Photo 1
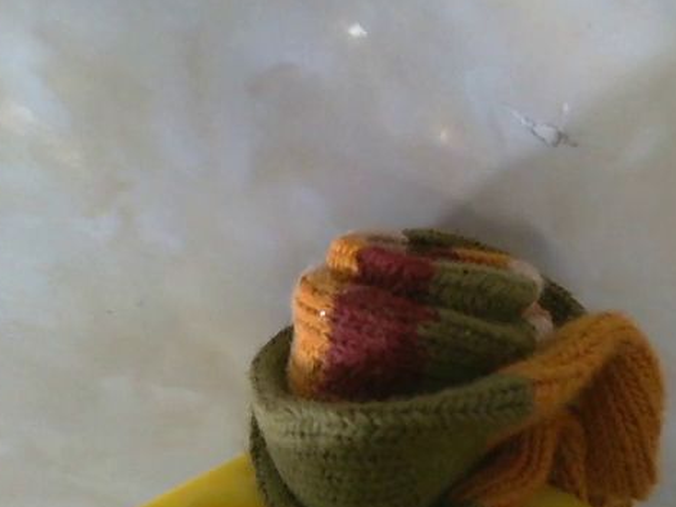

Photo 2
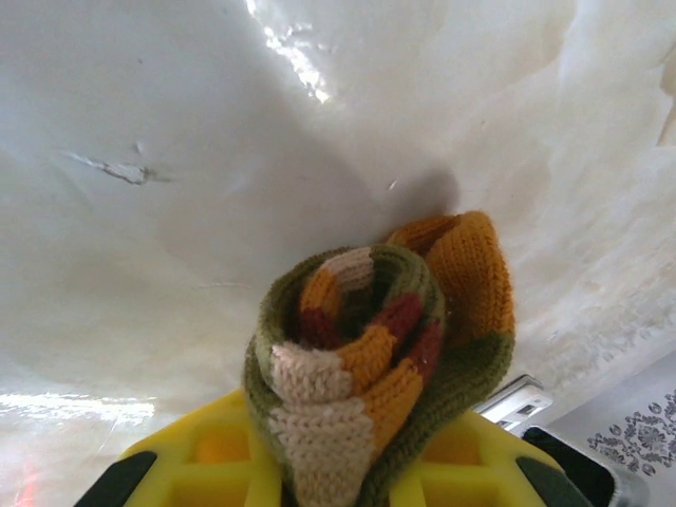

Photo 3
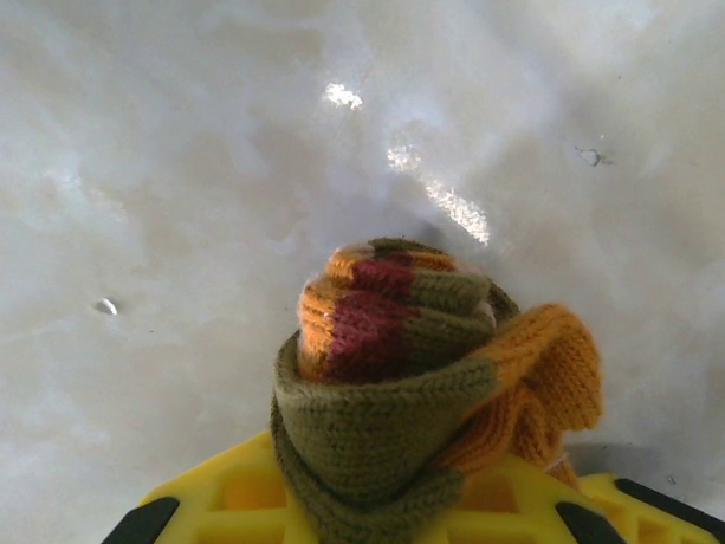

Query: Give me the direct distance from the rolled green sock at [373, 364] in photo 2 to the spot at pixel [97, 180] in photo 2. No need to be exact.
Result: roughly 2 in
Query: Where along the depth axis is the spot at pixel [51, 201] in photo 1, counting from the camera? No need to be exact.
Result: roughly 3 in
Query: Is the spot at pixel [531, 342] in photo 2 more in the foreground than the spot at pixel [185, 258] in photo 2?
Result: nope
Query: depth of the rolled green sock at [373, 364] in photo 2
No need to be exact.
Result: roughly 2 in
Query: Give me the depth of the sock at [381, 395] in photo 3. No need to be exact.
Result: roughly 2 in
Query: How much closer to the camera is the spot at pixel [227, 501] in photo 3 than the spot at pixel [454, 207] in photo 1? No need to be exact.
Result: 1 in
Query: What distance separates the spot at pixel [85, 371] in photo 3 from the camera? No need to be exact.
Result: roughly 4 in
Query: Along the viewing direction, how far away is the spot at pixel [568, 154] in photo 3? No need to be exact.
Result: roughly 4 in
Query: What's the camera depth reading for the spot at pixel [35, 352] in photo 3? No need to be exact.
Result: roughly 4 in
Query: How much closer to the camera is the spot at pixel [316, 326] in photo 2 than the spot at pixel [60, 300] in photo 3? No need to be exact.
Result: 1 in
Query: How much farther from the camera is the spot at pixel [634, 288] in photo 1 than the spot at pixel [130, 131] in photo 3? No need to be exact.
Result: 1 in
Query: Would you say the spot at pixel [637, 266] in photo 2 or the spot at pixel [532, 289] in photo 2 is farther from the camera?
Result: the spot at pixel [637, 266] in photo 2
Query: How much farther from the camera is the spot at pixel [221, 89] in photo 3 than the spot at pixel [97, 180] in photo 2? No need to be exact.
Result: 1 in
